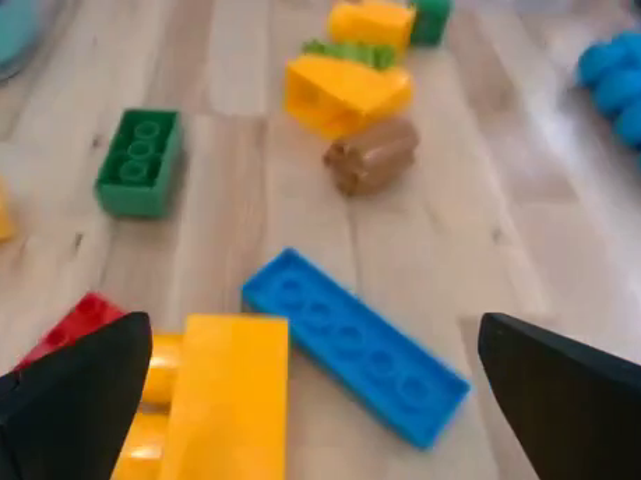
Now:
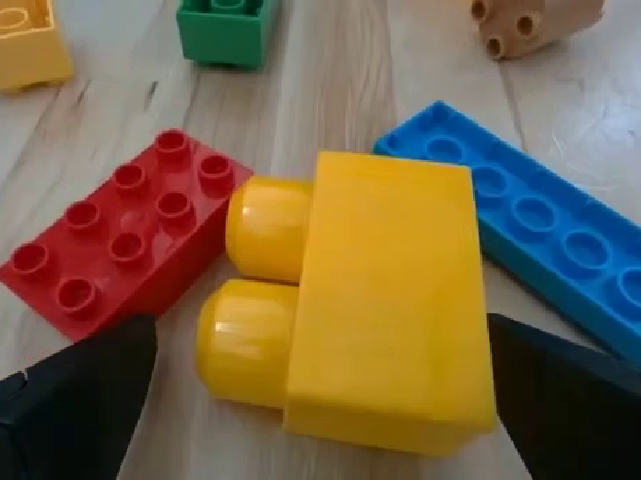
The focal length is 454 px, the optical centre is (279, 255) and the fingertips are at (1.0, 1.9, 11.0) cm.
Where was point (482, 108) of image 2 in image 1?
[330, 240]
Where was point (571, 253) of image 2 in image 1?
[372, 366]
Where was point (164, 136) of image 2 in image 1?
[81, 303]
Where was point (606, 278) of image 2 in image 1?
[392, 384]
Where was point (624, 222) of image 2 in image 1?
[406, 342]
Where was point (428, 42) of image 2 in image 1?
[295, 181]
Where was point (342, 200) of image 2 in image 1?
[204, 354]
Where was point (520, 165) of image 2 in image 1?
[343, 299]
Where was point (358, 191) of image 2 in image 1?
[215, 347]
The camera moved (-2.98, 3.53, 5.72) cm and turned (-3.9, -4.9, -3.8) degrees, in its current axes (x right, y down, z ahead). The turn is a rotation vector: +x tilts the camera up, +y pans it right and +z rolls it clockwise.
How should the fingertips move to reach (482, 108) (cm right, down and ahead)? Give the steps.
Match in image 1: (330, 240)
Lens distortion: small
Corrected for the turn = (330, 240) rotated by (3.9, 4.9, 3.8) degrees = (372, 213)
Shift in x = 372 - 482 = -110 px
Pixels from centre = 372 - 279 = 93 px
Depth = (focal length · move right - pixels from centre · move ahead) / shift = (454 · (-2.98) - 93 · 5.72) / (-110) = (-1352.92 - 531.96) / (-110) = -1884.88 / (-110) = 17.1 cm
Right of the camera = (x - centre x) · depth / focal length = (482 - 279) · 17.1 / 454 = 7.6 cm
Down from the camera = (y - centre y) · depth / focal length = (108 - 255) · 17.1 / 454 = -5.5 cm
Offset = (right, down, depth) - fingertips = (7.6, -5.5, 17.1) - (1.0, 1.9, 11.0) = (6.6, -7.4, 6.1) cm
Between the fingers? no
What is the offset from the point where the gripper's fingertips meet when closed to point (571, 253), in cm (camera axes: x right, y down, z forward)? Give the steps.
Match in image 1: (372, 366)
Lens distortion: small
Corrected for the turn = (372, 366) rotated by (3.9, 4.9, 3.8) degrees = (405, 343)
Shift in x = 405 - 571 = -166 px
Pixels from centre = 405 - 279 = 126 px
Depth = (focal length · move right - pixels from centre · move ahead) / shift = (454 · (-2.98) - 126 · 5.72) / (-166) = (-1352.92 - 720.72) / (-166) = -2073.64 / (-166) = 12.5 cm
Right of the camera = (x - centre x) · depth / focal length = (571 - 279) · 12.5 / 454 = 8.0 cm
Down from the camera = (y - centre y) · depth / focal length = (253 - 255) · 12.5 / 454 = -0.1 cm
Offset = (right, down, depth) - fingertips = (8.0, -0.1, 12.5) - (1.0, 1.9, 11.0) = (7.0, -2.0, 1.5) cm
Between the fingers? no
